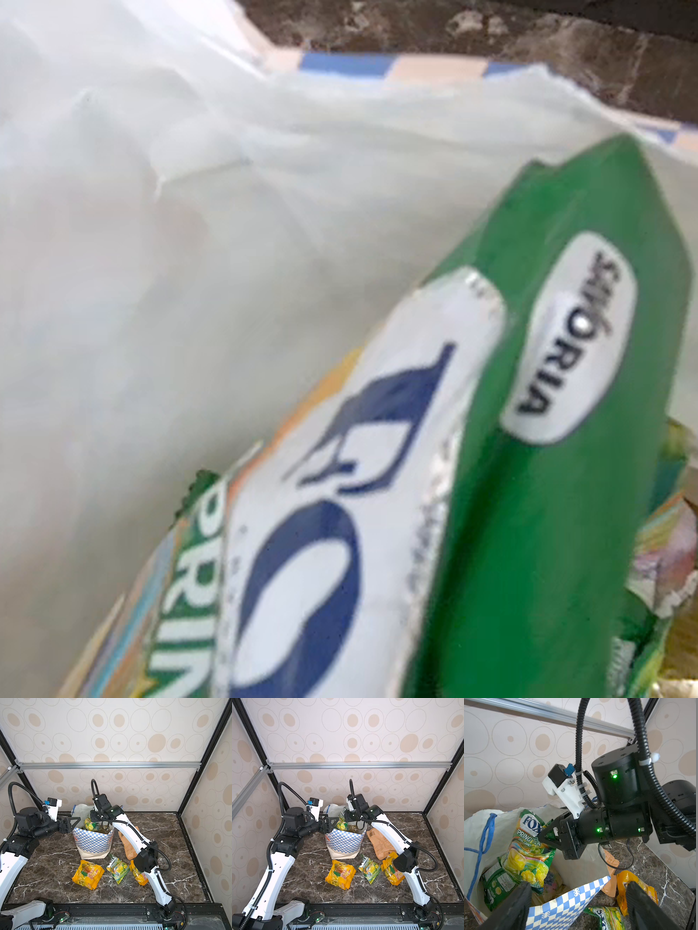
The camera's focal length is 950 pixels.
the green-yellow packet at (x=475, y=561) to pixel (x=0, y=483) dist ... 17.1 cm
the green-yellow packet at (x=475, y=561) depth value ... 8.1 cm
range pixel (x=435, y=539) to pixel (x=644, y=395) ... 2.7 cm
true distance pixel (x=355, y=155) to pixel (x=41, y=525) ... 12.5 cm
